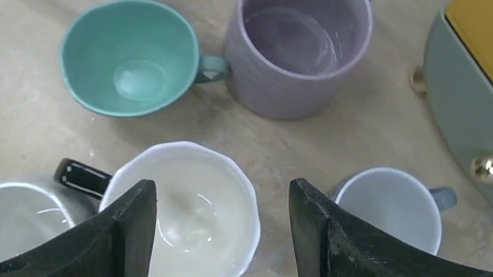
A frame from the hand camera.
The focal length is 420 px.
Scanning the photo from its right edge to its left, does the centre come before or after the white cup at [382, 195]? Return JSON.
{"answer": "after"}
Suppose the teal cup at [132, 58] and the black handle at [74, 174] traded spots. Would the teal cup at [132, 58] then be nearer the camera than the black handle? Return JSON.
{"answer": "yes"}
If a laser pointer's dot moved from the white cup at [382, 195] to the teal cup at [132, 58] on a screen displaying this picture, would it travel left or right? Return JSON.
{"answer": "left"}
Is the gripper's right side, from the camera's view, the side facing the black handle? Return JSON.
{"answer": "no"}
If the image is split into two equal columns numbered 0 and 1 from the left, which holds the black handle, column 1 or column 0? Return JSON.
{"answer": "column 0"}
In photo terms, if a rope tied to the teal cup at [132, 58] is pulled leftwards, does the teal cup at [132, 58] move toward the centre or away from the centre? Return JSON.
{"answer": "away from the centre"}
